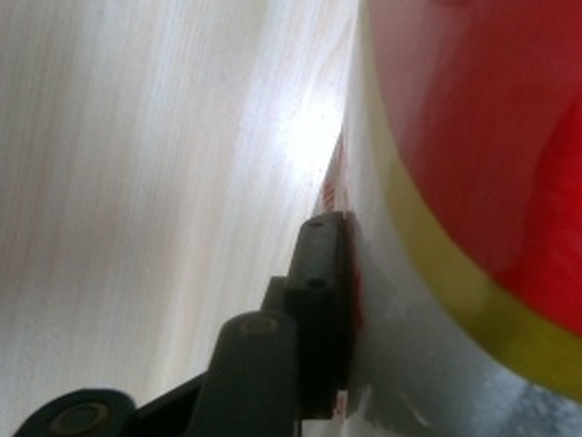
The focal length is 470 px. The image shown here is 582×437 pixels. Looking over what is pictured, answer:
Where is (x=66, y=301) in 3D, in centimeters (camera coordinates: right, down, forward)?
(-8.2, 3.1, 18.7)

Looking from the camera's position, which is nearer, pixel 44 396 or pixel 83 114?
pixel 83 114

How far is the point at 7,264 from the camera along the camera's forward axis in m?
0.167

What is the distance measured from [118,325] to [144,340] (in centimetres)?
1.8

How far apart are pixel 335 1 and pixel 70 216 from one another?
0.177 metres

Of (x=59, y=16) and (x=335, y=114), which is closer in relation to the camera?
(x=59, y=16)

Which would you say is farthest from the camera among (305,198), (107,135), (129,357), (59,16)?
(305,198)

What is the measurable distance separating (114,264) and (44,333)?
0.110 feet

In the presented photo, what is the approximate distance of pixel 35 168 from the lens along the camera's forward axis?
0.164 metres

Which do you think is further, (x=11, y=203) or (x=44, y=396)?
(x=44, y=396)

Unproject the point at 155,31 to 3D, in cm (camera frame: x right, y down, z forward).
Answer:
(-4.9, -6.9, 18.2)

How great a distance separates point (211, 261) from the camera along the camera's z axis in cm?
24.1

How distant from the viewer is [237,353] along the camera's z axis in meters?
0.068

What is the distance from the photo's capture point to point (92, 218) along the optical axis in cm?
18.5

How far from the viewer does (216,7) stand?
0.654ft

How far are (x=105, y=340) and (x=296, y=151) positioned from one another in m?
0.134

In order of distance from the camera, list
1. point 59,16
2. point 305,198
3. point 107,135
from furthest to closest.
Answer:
point 305,198 → point 107,135 → point 59,16

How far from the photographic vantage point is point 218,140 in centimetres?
22.1

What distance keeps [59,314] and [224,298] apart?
0.288 feet

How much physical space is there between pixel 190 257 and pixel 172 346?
0.149 ft

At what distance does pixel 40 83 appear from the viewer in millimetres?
158

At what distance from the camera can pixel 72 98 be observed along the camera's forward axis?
16.7 cm

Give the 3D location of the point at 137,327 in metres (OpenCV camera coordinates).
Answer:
(-0.066, 0.048, 0.217)
